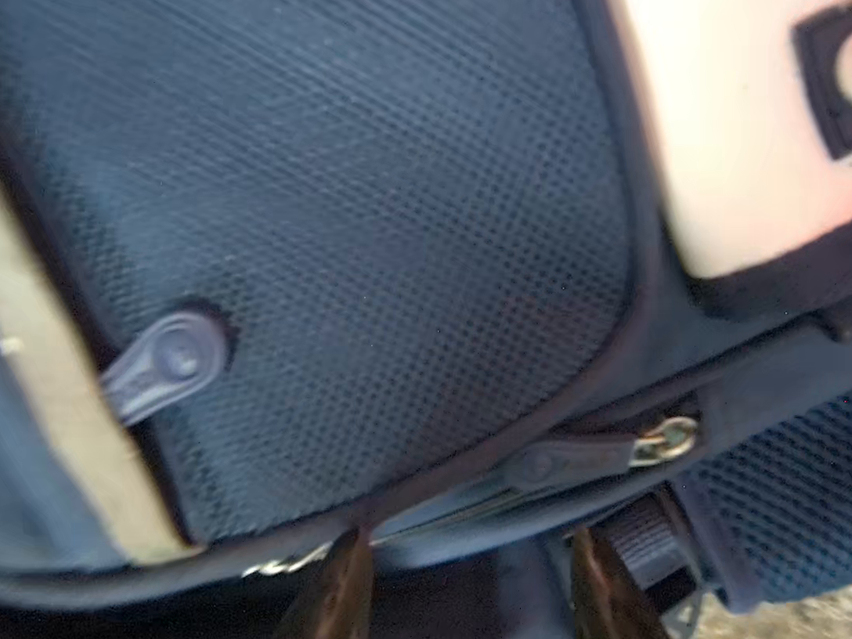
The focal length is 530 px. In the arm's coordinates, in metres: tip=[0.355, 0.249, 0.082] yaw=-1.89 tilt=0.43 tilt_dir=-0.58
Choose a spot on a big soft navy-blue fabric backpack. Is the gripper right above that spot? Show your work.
Big soft navy-blue fabric backpack: at (470, 163)
Where the gripper would land: (462, 517)
Error right in the picture ≈ 0.000 m
Error up in the picture ≈ 0.064 m
Picture right, in the arm's axes = (cos(yaw), sin(yaw)) = (cos(-1.89), sin(-1.89)) = (-0.314, -0.949)
Picture up, in the arm's axes = (-sin(yaw), cos(yaw)) = (0.949, -0.314)
Move = error right * picture right + error up * picture up = 0.000 * (-0.314, -0.949) + 0.064 * (0.949, -0.314) = (0.061, -0.020) m
Target = tip + move = (0.355, 0.249) + (0.061, -0.020) = (0.416, 0.229) m
Distance to move = sqrt(0.061^2 + (-0.020)^2) = 0.064 m
Lined up (within 0.02 m)? 0.064 >= 0.02, so no
